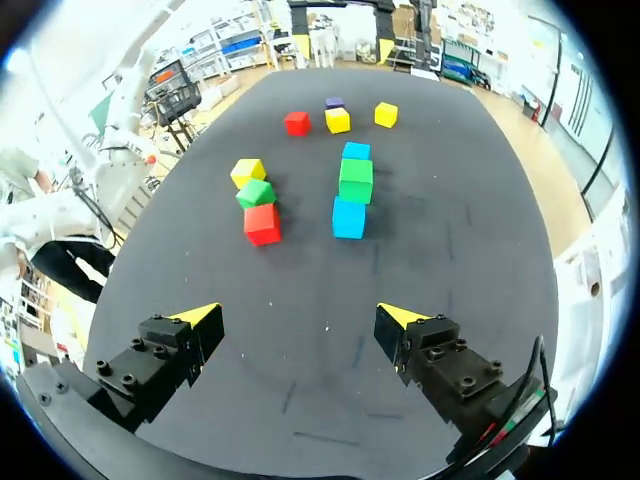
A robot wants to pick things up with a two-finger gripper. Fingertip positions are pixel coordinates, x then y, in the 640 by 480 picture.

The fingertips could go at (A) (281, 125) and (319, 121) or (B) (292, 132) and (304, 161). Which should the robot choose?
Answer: A

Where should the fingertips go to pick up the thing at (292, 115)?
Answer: [[285, 126], [313, 128]]

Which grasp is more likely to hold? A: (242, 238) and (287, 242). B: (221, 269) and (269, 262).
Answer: A

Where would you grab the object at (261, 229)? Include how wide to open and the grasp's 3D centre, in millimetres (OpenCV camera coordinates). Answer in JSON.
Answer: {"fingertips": [[243, 233], [289, 224]], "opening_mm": 53, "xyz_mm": [-43, -4, 224]}

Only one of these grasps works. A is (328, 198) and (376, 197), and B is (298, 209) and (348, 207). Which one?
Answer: A

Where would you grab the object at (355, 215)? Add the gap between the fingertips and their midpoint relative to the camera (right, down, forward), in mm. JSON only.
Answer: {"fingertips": [[324, 197], [380, 204]], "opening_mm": 56, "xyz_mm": [45, -31, 200]}

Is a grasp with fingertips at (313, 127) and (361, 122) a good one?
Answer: Yes

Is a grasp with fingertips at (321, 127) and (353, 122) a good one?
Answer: Yes

